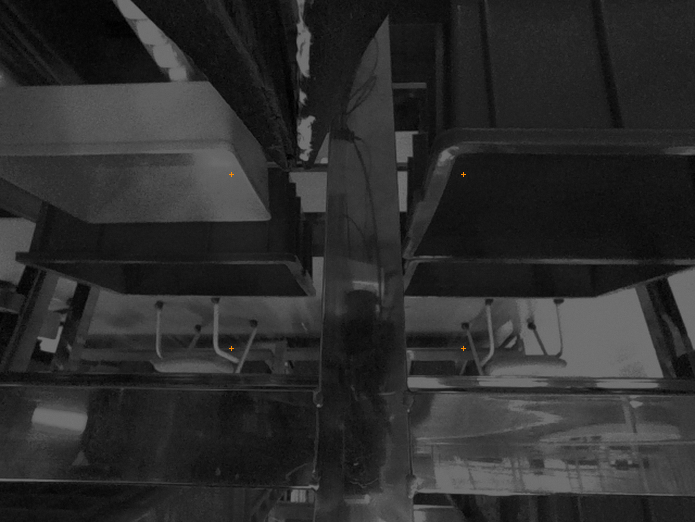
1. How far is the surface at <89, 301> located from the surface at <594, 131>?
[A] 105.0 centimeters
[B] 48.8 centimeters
A
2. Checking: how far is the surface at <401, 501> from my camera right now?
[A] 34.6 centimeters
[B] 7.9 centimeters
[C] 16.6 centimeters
C
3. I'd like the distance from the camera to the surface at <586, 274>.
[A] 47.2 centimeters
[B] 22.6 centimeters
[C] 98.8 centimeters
C
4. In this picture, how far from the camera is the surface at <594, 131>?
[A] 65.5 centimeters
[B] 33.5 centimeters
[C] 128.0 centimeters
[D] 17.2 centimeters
B
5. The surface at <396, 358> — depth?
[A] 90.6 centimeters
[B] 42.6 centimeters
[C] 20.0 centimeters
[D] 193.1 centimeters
C
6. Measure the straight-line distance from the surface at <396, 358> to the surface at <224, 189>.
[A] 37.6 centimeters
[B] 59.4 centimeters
B
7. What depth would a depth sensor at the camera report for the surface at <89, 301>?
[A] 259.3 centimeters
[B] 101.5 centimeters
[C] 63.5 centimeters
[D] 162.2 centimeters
B
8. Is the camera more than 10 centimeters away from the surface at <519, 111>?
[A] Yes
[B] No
A
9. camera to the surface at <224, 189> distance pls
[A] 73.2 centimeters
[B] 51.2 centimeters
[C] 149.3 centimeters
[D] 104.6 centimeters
A
